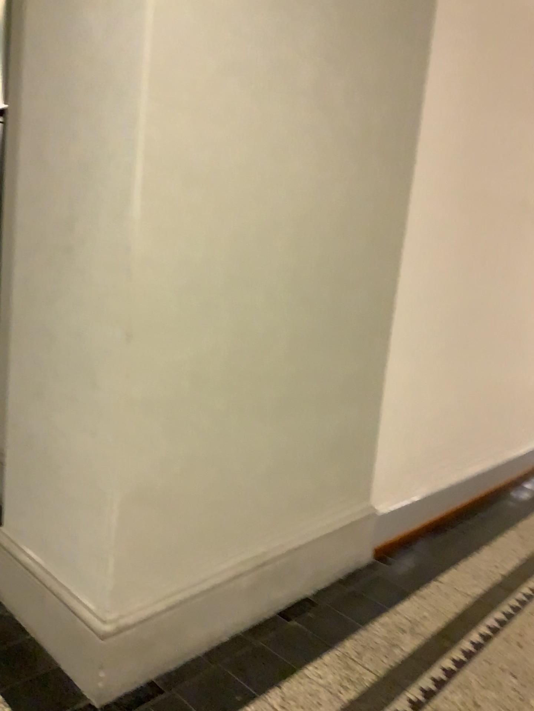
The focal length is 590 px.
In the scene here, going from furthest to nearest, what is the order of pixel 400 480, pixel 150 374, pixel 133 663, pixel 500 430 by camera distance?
1. pixel 500 430
2. pixel 400 480
3. pixel 133 663
4. pixel 150 374

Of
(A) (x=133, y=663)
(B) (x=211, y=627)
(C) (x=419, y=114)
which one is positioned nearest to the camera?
(A) (x=133, y=663)

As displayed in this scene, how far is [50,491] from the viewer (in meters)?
2.09

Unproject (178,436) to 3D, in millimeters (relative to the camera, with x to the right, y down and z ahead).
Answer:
(-276, 278, 1854)

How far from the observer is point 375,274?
2.51 metres

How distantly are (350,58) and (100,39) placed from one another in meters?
0.88

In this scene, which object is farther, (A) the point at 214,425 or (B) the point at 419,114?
(B) the point at 419,114

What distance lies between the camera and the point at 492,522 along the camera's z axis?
357 centimetres

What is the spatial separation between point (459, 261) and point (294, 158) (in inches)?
54.7

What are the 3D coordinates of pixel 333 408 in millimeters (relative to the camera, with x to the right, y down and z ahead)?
(281, 251, 2445)

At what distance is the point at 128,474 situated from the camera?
1.76m

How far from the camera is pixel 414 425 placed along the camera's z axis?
3.01 meters

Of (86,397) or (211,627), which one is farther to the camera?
(211,627)

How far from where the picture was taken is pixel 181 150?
1.66 metres

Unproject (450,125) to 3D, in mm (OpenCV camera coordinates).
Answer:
(859, -1038, 2746)

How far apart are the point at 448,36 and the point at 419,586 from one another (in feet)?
8.10

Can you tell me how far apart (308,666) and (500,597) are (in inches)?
44.2

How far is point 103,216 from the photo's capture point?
5.88 feet

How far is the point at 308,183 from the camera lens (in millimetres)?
2090

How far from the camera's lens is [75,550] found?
6.46ft

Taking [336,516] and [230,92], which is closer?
[230,92]

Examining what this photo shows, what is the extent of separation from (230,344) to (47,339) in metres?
0.67

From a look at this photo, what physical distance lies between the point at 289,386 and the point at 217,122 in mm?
960
